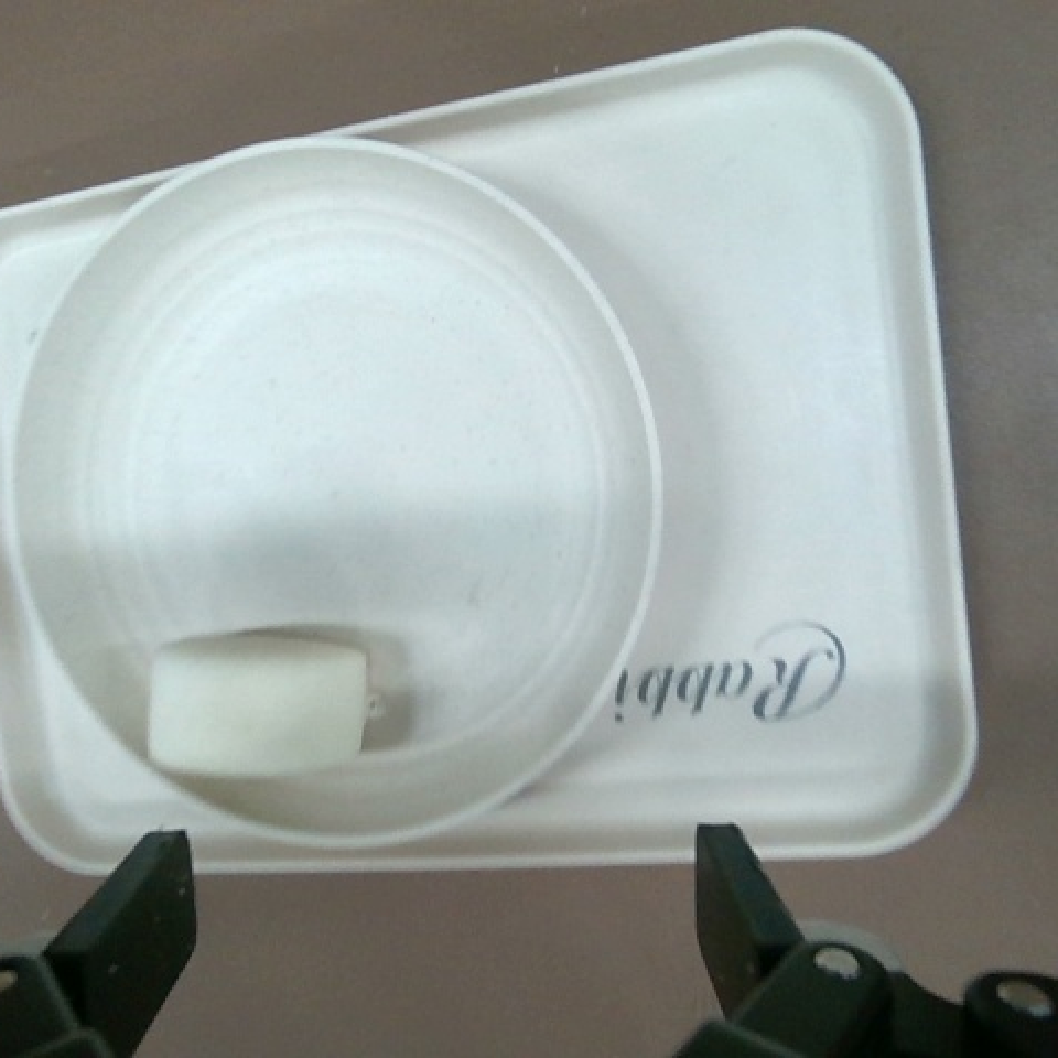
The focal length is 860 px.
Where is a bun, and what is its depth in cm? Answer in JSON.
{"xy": [256, 704], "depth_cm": 24.9}
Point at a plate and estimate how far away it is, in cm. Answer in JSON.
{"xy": [333, 444], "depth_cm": 26.3}
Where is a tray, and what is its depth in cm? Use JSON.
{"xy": [829, 331], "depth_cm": 23.1}
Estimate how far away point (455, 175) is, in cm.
23.4
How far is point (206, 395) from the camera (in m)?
0.272
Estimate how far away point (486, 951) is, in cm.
27.0
